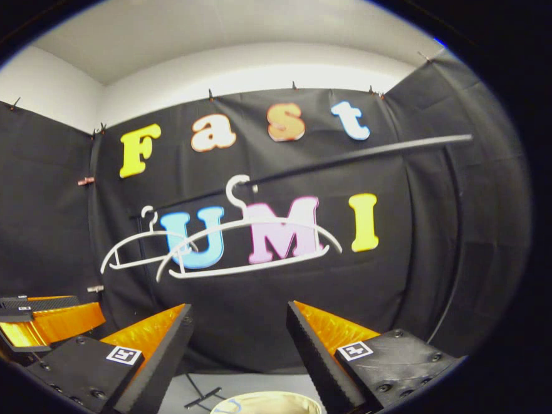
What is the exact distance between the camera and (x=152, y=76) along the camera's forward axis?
125.7cm

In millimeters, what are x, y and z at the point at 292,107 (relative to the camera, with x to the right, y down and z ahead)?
(116, -613, 974)

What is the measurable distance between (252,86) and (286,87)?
0.206 meters

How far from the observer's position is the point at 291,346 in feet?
2.644

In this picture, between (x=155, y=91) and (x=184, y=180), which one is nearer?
(x=184, y=180)

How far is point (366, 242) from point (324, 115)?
77.4cm

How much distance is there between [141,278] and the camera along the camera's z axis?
2.549 feet

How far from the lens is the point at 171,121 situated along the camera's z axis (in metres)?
0.904

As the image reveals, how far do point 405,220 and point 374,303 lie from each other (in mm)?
507

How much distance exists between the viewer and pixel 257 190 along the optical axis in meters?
0.882

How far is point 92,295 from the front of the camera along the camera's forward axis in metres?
0.601

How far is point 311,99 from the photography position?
0.999 metres

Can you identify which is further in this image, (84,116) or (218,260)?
(84,116)

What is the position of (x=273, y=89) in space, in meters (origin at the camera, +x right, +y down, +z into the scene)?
(0.026, -0.779, 0.989)

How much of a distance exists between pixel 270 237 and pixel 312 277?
284 mm

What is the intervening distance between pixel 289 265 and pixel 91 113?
2282 mm

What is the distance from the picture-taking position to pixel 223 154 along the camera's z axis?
0.901 metres

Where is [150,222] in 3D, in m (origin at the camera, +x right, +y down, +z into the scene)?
(-0.601, 0.079, 0.829)

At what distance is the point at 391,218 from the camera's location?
912mm

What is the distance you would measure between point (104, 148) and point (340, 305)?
1677mm
